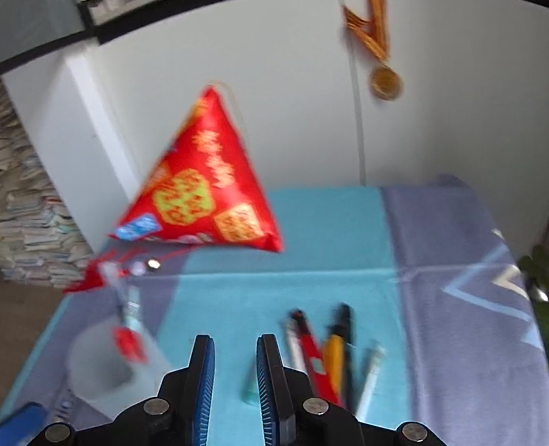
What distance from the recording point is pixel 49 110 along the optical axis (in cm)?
58.8

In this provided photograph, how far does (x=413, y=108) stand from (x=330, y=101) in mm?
164

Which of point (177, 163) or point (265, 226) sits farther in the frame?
point (265, 226)

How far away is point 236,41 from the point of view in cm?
54.2

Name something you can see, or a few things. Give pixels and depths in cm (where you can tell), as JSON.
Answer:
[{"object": "pens", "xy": [332, 356], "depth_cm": 26.0}, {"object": "cup", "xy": [112, 374]}]

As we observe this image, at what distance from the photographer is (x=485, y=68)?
19.04 inches

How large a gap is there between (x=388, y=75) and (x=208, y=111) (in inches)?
14.28

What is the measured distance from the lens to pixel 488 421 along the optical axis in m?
0.19

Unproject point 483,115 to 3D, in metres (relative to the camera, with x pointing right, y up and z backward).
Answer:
(0.431, 0.228, -0.543)

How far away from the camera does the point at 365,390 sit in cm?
23.4

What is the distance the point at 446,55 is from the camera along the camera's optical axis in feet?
1.61

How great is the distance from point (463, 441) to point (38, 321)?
1449mm

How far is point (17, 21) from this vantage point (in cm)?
44.0

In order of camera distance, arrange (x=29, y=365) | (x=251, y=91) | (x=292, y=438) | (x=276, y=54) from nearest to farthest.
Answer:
(x=292, y=438) < (x=29, y=365) < (x=276, y=54) < (x=251, y=91)

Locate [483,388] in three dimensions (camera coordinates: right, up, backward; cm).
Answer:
(18.5, -13.2, -21.0)

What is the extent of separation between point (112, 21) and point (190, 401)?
2.440 feet

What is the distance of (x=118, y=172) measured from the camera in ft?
2.28
